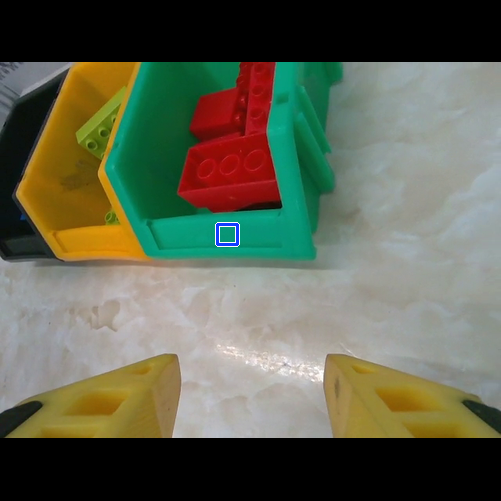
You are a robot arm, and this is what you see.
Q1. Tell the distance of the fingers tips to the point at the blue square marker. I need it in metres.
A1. ~0.096 metres.

